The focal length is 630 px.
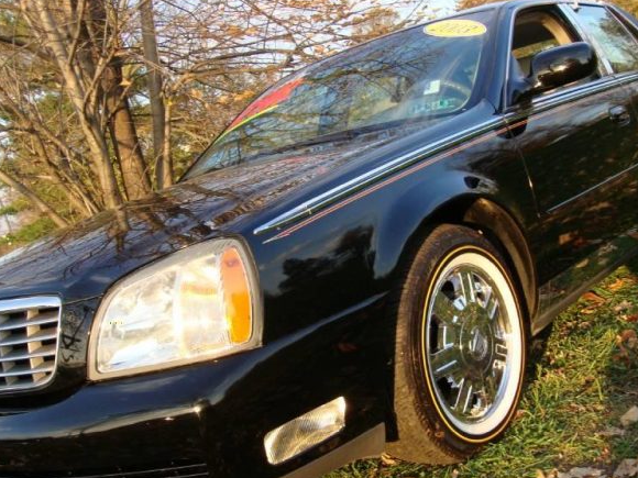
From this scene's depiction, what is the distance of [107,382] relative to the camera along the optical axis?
175 centimetres

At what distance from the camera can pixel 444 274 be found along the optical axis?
222 centimetres

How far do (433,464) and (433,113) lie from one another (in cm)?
141

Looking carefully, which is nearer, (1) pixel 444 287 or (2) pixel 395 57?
(1) pixel 444 287

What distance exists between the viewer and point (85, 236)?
7.78 ft

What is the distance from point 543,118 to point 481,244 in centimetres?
83

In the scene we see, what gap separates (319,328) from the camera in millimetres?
1823

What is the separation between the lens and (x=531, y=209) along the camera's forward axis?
2624 mm

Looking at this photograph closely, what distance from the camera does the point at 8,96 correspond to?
506 cm

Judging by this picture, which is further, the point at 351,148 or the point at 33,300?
the point at 351,148

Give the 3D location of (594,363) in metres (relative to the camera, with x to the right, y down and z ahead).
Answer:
(1.23, 0.56, 2.80)

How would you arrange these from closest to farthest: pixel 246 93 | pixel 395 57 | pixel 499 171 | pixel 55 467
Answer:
pixel 55 467
pixel 499 171
pixel 395 57
pixel 246 93

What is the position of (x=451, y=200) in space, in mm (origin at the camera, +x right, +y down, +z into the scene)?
(477, -138, 2284)

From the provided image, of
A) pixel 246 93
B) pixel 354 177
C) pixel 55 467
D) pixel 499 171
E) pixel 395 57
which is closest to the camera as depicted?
pixel 55 467

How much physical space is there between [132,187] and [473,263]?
4527 millimetres

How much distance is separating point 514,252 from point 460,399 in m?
0.66

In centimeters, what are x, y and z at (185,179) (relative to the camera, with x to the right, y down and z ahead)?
(-70, -31, 334)

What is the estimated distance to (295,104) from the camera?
3.30 m

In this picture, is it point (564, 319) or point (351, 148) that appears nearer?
point (351, 148)

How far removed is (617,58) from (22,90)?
4.33 m

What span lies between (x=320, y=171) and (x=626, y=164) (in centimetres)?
191

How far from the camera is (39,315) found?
1.88 m

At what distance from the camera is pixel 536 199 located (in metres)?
2.66
